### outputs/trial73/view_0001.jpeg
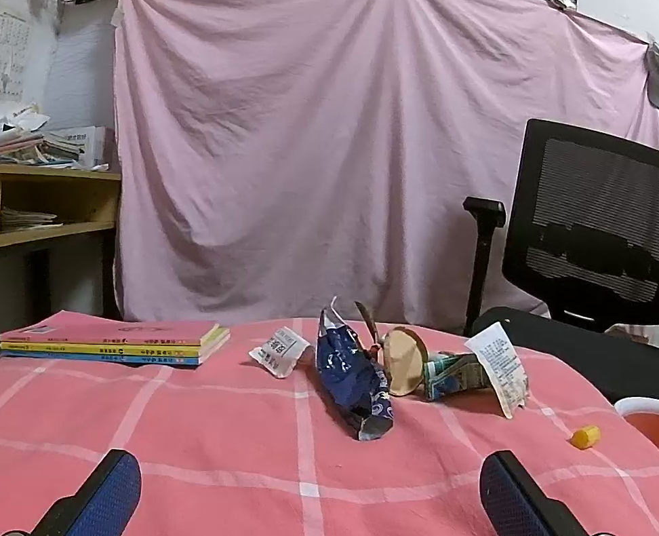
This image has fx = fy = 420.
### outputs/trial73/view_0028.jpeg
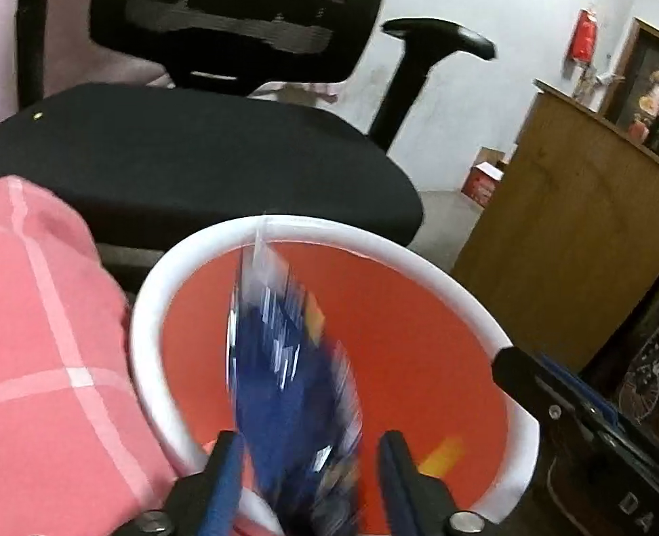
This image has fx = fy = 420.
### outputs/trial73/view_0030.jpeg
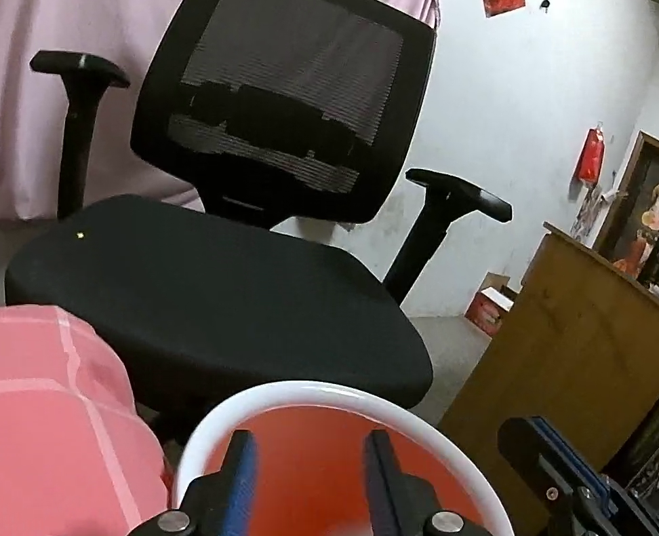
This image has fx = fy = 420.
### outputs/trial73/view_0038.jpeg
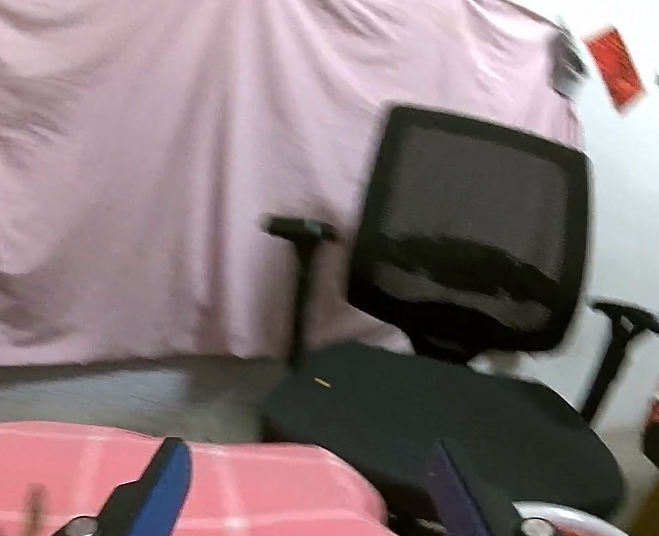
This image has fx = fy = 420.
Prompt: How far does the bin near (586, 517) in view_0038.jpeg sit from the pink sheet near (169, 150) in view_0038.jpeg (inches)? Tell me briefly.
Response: The distance is about 39 in.

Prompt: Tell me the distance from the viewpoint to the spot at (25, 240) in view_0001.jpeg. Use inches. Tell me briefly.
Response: Its depth is about 26 in.

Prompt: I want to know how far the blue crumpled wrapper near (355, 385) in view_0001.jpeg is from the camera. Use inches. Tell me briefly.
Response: Estimated at 11 in.

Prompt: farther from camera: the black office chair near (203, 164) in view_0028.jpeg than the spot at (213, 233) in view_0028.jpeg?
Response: Yes

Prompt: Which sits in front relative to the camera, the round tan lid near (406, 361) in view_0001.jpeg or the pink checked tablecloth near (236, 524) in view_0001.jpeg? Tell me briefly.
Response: That's the pink checked tablecloth.

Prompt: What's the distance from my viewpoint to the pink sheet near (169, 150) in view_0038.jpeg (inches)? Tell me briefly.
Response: Around 35 in.

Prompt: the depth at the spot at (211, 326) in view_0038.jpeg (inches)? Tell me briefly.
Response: Approximately 37 in.

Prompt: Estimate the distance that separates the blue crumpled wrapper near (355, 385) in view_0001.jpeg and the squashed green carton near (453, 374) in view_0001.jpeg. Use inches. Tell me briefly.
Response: It comes to 3 in.

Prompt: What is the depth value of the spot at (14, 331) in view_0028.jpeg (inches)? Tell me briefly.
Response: About 5 in from the camera.

